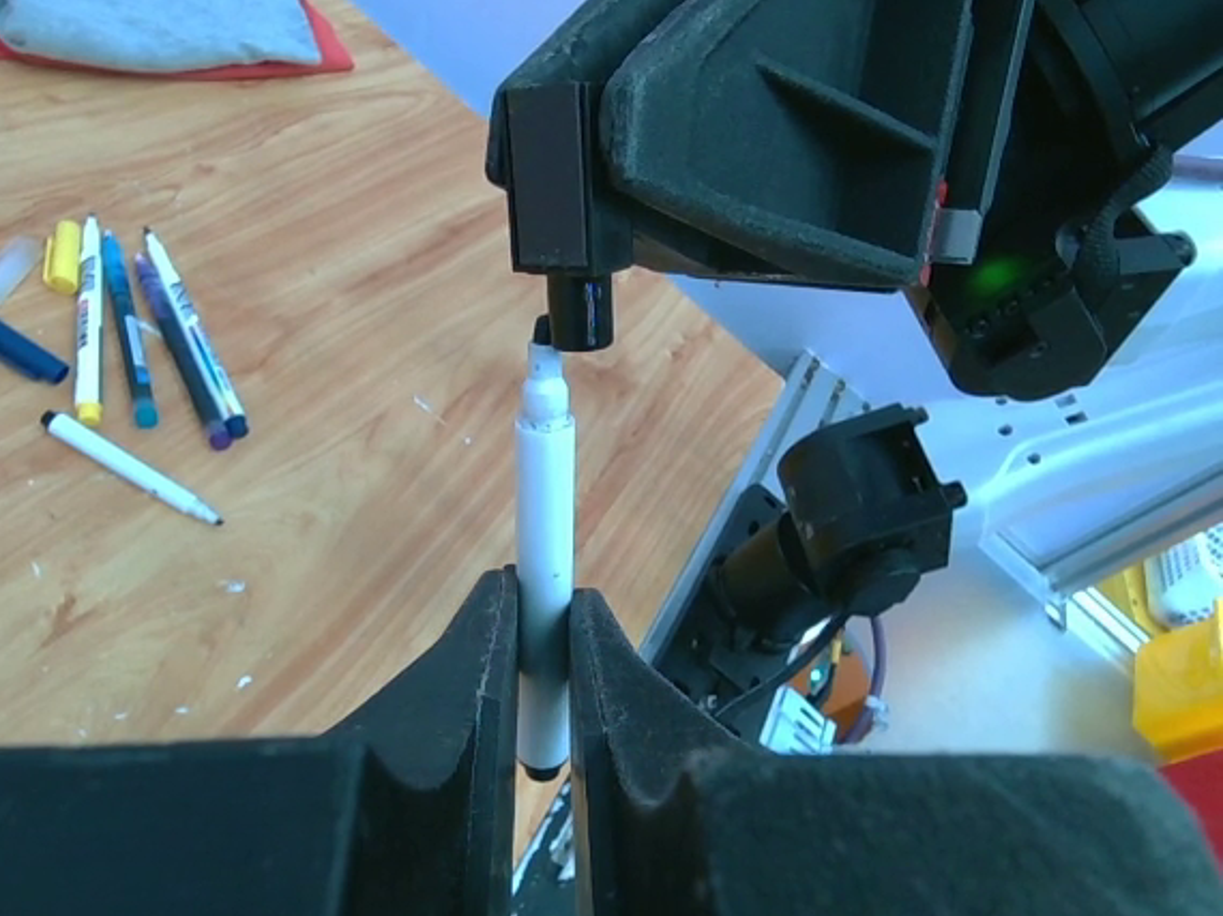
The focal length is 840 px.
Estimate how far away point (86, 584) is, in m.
0.329
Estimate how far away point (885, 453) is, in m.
0.402
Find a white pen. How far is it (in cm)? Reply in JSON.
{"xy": [61, 425], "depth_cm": 35.0}
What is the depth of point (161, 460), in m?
0.374
